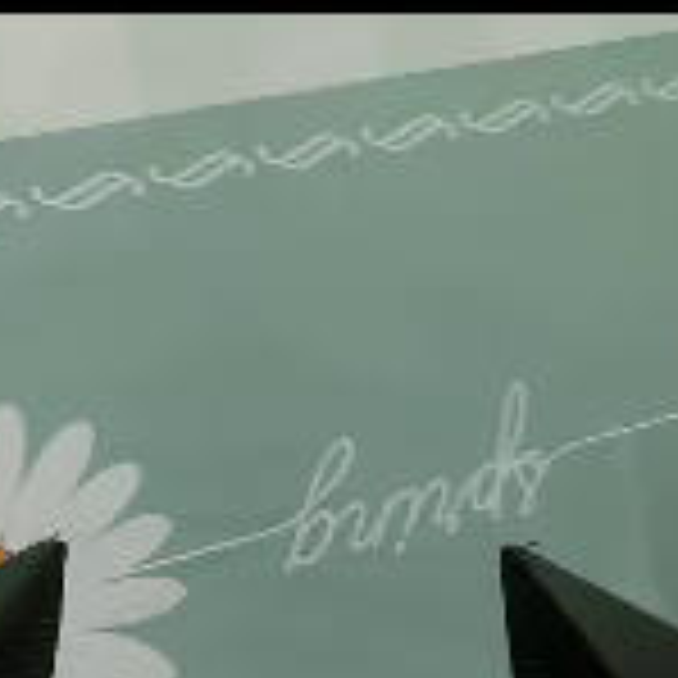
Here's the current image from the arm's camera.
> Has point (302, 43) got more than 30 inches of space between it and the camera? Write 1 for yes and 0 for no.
0
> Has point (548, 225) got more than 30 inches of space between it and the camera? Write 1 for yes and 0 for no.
0
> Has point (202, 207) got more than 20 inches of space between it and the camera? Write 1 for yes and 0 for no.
0
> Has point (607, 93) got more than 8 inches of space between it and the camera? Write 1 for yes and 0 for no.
1
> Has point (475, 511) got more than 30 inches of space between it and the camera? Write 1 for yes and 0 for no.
0
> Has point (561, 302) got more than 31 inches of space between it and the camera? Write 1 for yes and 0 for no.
0
